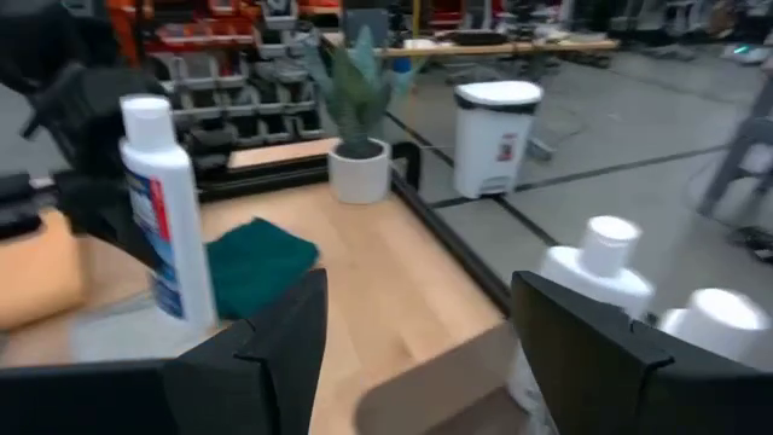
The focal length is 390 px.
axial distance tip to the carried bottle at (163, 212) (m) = 0.152
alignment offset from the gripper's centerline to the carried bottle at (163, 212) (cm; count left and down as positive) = [16.3, 3.2]
